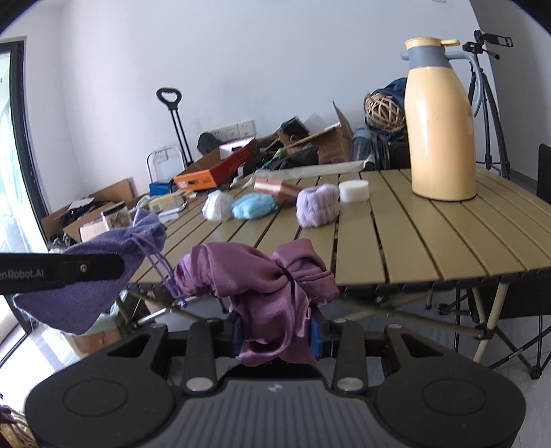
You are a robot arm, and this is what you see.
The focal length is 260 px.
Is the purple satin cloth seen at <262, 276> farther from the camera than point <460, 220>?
nope
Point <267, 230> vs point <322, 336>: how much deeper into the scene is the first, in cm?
34.4
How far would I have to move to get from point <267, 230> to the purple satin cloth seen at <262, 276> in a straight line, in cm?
32.8
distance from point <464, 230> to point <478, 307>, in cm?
18.9
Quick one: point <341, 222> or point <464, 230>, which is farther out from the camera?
point <341, 222>
